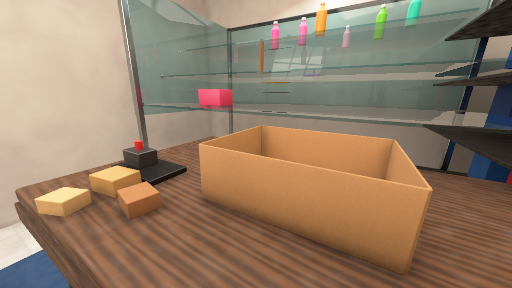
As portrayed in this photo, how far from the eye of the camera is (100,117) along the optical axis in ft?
6.113

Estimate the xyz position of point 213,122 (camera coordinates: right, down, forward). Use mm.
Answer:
(-762, -385, 3266)

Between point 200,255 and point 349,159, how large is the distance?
1.976ft

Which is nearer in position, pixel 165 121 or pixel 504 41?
pixel 504 41

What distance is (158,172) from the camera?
2.306 feet

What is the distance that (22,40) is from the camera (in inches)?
54.30

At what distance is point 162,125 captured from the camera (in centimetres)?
246.9

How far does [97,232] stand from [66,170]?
6.162 ft

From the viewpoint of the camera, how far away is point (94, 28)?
1.726 metres

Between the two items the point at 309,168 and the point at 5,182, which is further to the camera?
the point at 5,182

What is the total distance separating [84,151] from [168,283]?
2.131 metres

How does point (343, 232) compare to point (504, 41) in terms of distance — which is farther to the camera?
point (504, 41)

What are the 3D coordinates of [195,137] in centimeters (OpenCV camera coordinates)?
(-99.8, -10.7, 300.8)

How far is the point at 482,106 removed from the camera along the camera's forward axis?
1.644 meters

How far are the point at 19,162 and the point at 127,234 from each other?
1883 millimetres

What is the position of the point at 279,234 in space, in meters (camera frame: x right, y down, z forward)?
(0.056, 0.216, 0.435)

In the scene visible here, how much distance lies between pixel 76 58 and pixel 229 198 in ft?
6.992

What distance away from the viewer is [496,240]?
1.402ft

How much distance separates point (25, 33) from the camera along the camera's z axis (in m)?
1.387

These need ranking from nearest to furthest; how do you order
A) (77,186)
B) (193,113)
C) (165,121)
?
(77,186)
(165,121)
(193,113)

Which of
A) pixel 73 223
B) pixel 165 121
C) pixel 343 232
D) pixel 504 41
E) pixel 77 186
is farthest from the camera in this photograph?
pixel 165 121

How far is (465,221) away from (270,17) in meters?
2.675

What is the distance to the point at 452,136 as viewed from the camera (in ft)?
3.829
